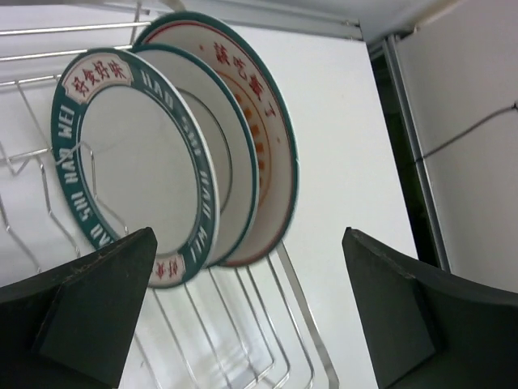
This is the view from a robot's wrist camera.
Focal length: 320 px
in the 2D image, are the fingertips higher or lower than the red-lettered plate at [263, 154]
lower

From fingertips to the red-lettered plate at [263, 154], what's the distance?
7.5 centimetres

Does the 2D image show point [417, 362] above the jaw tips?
no

